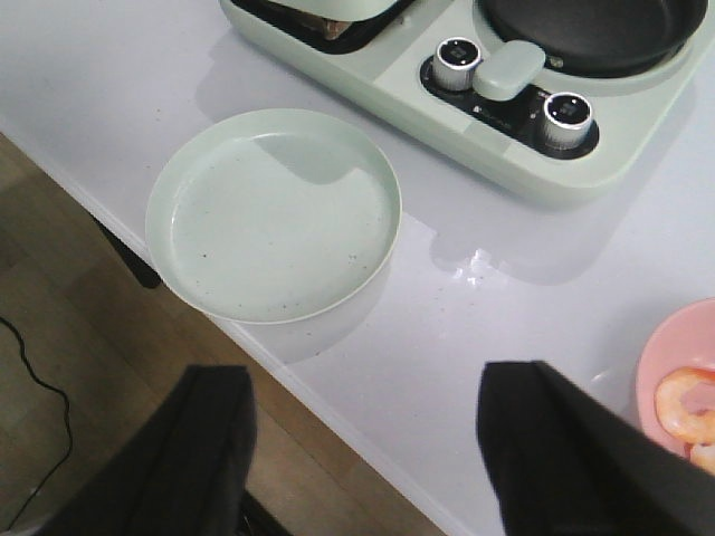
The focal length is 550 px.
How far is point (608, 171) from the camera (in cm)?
35.7
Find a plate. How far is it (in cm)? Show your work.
Position in the image: (274, 212)
Endpoints: (146, 216), (400, 216)
Size in the image = 400 - 146 = 254 px
Physical size ≈ 18.5 cm
Depth = focal length * physical size / size in the image = 550 * 18.5 / 254 = 40.1 cm
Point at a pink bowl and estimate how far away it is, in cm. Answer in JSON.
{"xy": [684, 341], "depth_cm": 32.4}
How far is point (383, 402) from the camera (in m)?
0.352
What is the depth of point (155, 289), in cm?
128.6
